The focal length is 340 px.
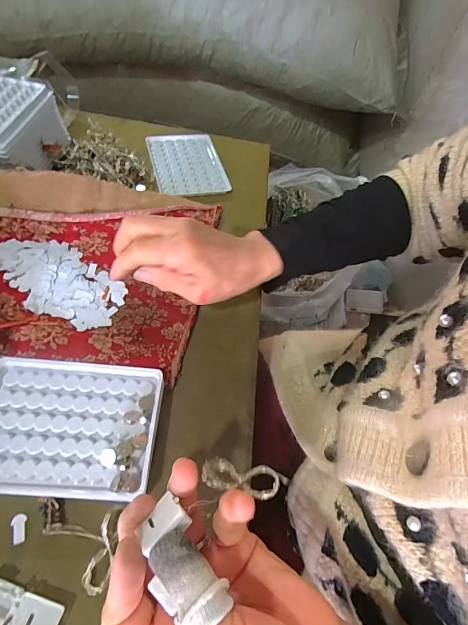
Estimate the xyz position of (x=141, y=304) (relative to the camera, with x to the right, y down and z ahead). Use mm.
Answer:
(-92, -8, 336)

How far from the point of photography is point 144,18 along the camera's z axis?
85.0 cm

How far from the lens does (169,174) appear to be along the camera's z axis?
1.480ft

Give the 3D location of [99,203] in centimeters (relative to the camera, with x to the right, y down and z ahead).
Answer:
(-14.9, -12.0, 37.4)

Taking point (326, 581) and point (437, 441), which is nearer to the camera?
point (437, 441)

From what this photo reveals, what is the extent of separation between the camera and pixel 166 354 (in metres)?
0.31

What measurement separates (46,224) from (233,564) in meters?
0.35

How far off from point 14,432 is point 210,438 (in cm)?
14.6

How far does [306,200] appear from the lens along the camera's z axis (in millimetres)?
877

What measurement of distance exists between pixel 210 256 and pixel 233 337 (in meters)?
0.10

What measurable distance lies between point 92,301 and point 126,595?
9.15 inches

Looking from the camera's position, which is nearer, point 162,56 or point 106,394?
point 106,394

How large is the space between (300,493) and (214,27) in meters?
1.08

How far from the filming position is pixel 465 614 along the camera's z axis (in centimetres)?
17.5

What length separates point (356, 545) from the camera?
264mm

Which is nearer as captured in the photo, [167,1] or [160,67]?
[167,1]

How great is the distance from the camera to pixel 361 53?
945 mm

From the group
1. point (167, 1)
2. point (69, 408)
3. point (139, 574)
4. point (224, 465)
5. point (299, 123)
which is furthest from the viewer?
point (299, 123)

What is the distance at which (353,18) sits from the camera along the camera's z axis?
37.05 inches

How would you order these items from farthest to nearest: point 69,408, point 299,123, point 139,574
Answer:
1. point 299,123
2. point 69,408
3. point 139,574

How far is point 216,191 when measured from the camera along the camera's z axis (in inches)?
17.64

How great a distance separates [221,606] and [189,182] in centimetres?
42.9

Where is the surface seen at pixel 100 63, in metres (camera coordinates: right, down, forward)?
(-0.395, -0.737, 1.004)
